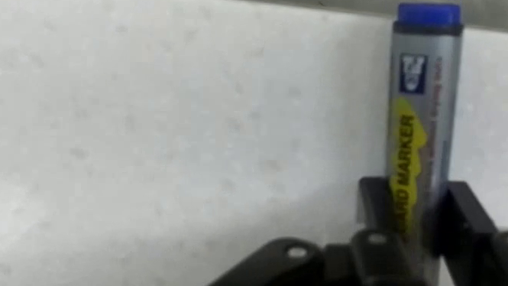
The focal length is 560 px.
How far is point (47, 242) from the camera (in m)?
0.176
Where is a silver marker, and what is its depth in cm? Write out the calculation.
Position in the image: (427, 108)
Opposite edges: (388, 142), (450, 147)
Size in pixels = sqrt((450 - 388)^2 + (147 - 142)^2) = 62 px
Real size ≈ 1.7 cm
Depth = focal length * real size / size in pixels = 560 * 1.7 / 62 = 15.4 cm
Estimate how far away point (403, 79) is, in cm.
15.0
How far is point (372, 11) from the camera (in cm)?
102.9
